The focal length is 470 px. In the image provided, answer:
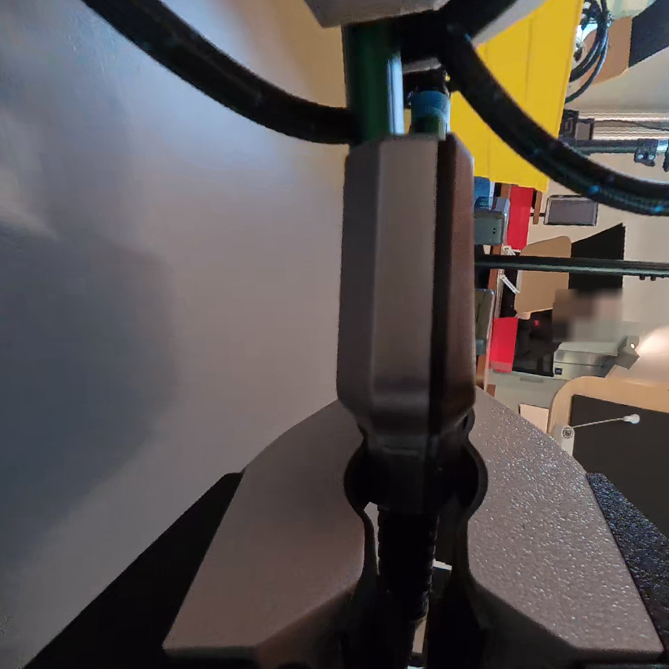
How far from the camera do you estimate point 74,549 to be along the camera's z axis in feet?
0.36

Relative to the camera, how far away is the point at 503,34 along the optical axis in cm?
29.3

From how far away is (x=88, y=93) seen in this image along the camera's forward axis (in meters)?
0.12

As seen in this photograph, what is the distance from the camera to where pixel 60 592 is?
107mm

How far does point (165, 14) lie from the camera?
0.275 ft

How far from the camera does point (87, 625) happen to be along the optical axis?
66 mm

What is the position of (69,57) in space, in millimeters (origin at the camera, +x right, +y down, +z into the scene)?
(-47, -49, 113)

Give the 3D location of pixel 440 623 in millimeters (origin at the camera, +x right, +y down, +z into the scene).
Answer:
(20, 56, 79)

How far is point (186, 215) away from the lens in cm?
14.4

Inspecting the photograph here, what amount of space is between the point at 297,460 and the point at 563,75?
0.31 m

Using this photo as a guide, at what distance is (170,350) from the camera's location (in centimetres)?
13.9

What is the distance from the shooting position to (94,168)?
11.7 centimetres

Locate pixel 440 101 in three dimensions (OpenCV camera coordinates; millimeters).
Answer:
(29, -56, 129)
